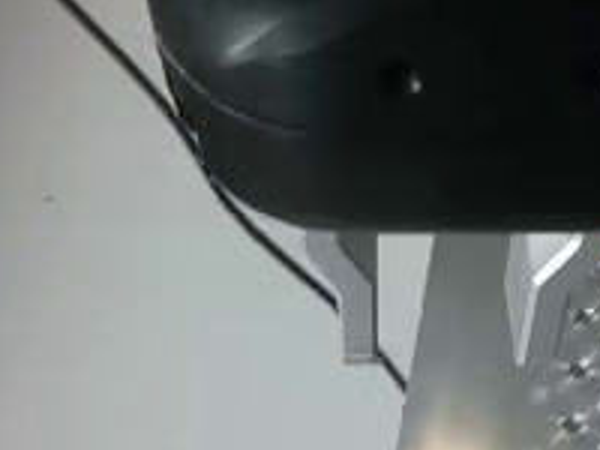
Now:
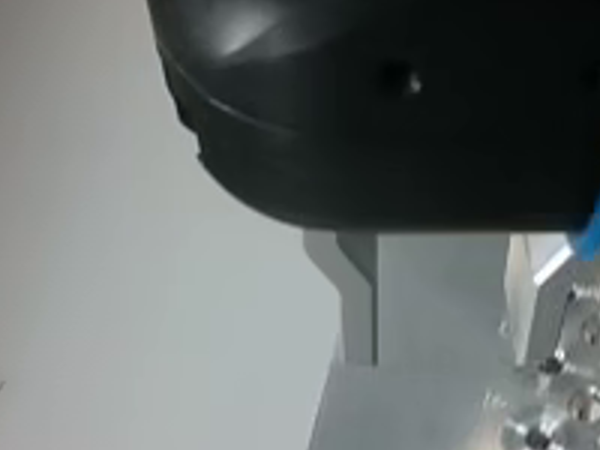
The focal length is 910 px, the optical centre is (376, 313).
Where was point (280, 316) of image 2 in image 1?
[242, 392]
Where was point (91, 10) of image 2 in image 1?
[34, 57]
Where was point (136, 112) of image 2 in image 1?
[87, 171]
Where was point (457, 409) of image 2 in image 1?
out of view
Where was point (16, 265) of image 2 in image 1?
out of view
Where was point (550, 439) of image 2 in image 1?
out of view
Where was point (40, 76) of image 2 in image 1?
out of view
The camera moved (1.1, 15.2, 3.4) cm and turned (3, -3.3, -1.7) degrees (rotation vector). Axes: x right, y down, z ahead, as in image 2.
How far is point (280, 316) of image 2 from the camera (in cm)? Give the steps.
Match in image 1: (242, 392)
Lens distortion: small
Corrected for the turn = (242, 392) rotated by (-3, 3.3, 1.7) degrees = (292, 436)
Parallax in y = 436 - 316 = 120 px
Pixels from centre = 436 - 313 = 123 px
Depth = (focal length * move down - pixels from centre * move ahead) / parallax = (910 * 15.2 - 123 * 3.4) / 120 = (13832 - 418.2) / 120 = 13413.8 / 120 = 111.8 cm
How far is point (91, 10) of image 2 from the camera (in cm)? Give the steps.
Match in image 1: (34, 57)
Lens distortion: small
Corrected for the turn = (34, 57) rotated by (-3, 3.3, 1.7) degrees = (103, 103)
Parallax in y = 103 - 10 = 93 px
Pixels from centre = 103 - 313 = -210 px
Depth = (focal length * move down - pixels from centre * move ahead) / parallax = (910 * 15.2 - (-210) * 3.4) / 93 = (13832 - (-714)) / 93 = 14546 / 93 = 156.4 cm
